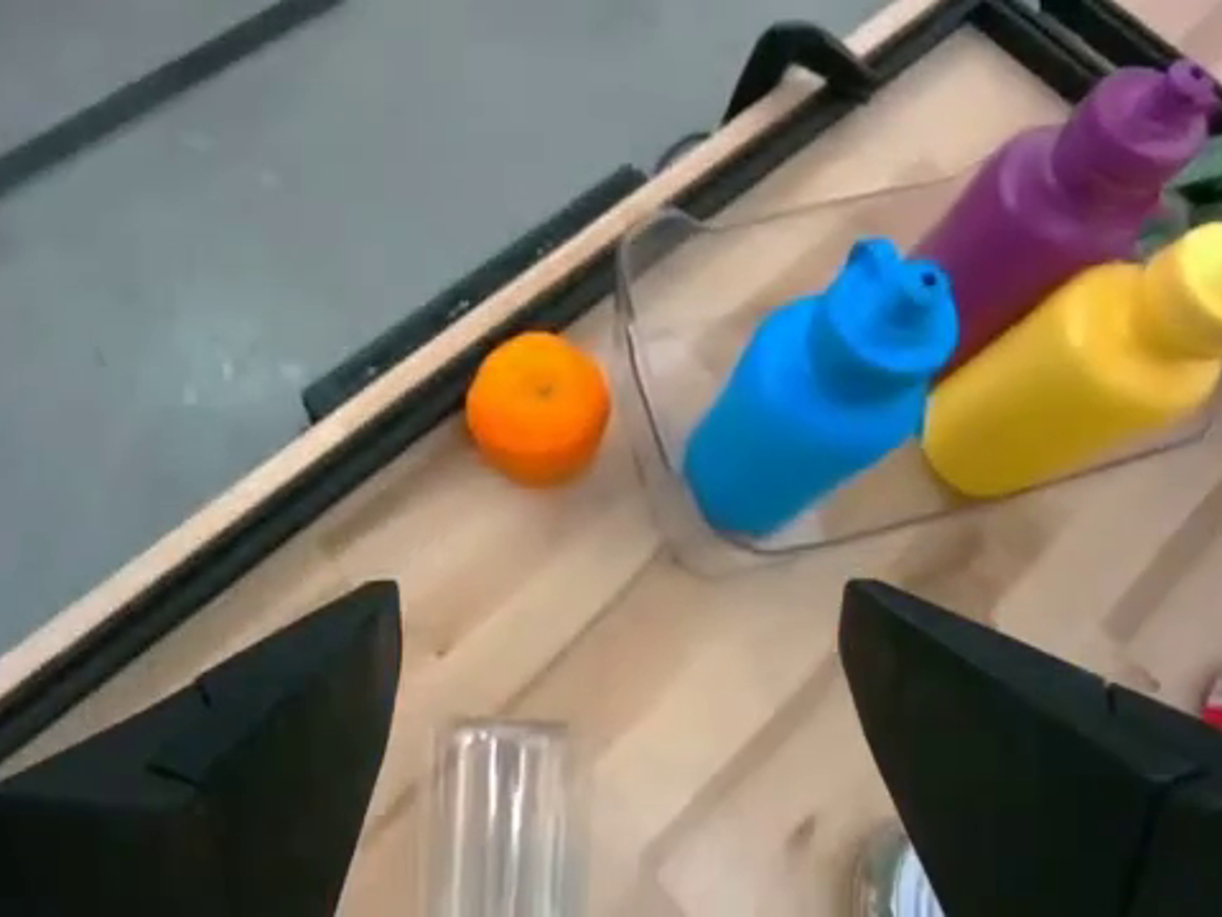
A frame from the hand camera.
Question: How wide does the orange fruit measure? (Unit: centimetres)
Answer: 6.9

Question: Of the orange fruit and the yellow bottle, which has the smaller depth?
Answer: yellow bottle

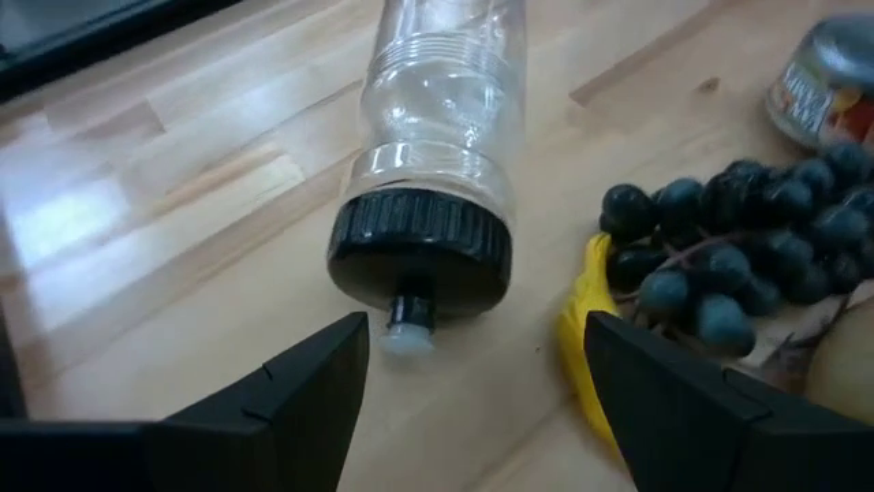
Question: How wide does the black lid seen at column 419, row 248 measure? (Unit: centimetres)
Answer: 6.0

